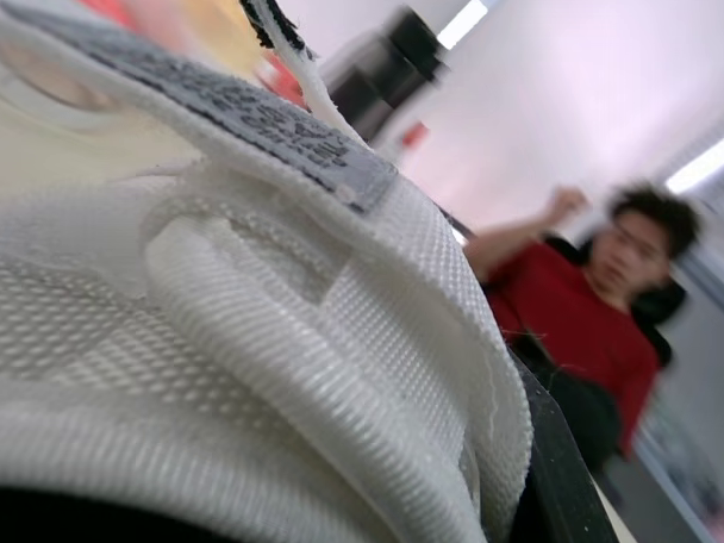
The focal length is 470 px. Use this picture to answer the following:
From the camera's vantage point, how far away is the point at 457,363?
0.06 metres

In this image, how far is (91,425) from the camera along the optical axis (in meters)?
0.05

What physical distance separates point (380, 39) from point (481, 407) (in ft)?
1.76

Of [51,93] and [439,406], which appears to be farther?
[51,93]

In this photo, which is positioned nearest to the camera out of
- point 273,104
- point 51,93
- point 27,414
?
point 27,414

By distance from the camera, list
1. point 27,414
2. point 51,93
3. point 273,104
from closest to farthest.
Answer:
point 27,414, point 273,104, point 51,93

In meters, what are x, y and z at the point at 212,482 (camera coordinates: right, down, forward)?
(-0.015, 0.021, 0.046)

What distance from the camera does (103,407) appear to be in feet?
0.16

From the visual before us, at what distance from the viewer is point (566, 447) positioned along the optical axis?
6.7 centimetres

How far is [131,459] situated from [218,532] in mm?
11

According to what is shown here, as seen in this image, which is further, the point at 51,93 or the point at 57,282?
the point at 51,93

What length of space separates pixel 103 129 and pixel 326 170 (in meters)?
0.29

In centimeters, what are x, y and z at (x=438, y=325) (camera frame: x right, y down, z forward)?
(1.0, 0.7, 6.0)

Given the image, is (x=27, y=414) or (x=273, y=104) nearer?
(x=27, y=414)

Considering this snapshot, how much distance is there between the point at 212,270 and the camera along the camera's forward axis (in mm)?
55

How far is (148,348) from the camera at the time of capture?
5.3 centimetres

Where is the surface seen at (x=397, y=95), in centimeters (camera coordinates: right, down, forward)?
(4.2, -20.9, 55.8)

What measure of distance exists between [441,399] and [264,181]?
3.5cm

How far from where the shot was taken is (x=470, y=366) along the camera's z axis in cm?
6.0

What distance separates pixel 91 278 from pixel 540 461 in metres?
0.06

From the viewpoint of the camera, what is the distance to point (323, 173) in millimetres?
60

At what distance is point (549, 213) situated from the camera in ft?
3.21

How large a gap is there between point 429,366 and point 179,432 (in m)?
0.03
